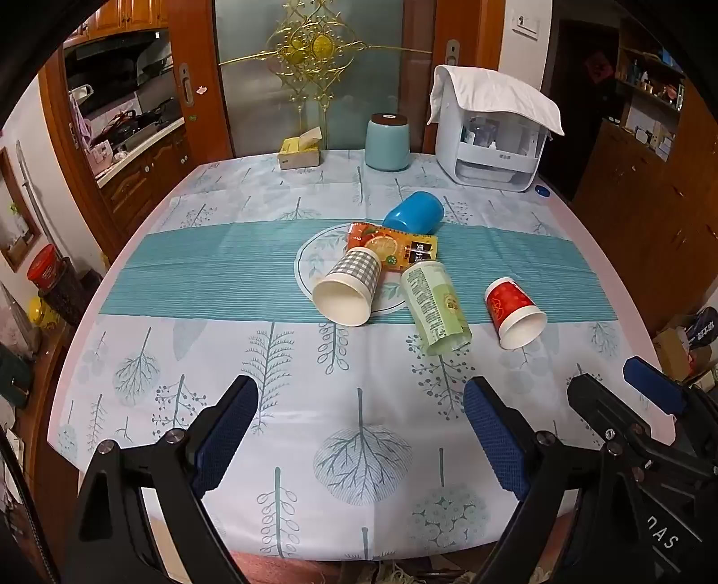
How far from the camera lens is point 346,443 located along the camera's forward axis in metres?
0.259

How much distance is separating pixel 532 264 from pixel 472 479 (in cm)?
38.6

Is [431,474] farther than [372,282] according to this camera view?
No

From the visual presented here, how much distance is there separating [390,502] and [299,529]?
95mm

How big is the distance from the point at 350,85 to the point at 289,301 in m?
0.662

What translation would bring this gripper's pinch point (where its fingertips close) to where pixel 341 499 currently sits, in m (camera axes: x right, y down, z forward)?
(-0.015, 0.155, 0.090)

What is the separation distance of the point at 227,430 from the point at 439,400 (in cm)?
25.6

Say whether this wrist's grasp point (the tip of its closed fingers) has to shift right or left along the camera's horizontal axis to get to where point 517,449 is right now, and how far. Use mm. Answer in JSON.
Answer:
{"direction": "right", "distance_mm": 48}

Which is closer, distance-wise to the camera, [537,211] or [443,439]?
[443,439]

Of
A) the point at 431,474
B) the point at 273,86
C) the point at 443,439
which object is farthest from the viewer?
the point at 273,86

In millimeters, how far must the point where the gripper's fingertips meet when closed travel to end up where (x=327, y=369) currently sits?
189

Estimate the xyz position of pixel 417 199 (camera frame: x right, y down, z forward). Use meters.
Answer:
(0.101, -0.178, 0.435)

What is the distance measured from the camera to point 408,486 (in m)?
0.230

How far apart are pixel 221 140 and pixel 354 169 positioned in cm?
45.9

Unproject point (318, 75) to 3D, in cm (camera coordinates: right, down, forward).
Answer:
(-10.5, -63.1, 56.0)

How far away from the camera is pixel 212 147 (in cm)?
69.6

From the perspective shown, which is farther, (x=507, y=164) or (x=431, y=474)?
(x=507, y=164)

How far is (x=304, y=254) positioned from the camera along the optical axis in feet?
1.415

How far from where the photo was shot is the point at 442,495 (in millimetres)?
221

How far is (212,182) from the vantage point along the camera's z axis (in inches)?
24.30

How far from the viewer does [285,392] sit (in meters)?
0.291

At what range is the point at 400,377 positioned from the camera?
1.006ft

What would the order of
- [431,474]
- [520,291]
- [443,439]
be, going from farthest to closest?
[520,291] → [443,439] → [431,474]

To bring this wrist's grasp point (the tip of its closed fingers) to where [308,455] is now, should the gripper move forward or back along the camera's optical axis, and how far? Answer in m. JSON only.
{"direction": "forward", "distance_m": 0.119}

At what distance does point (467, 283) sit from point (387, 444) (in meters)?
0.264

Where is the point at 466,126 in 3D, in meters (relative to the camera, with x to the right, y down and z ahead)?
(0.240, -0.390, 0.479)

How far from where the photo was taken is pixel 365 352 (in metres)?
0.326
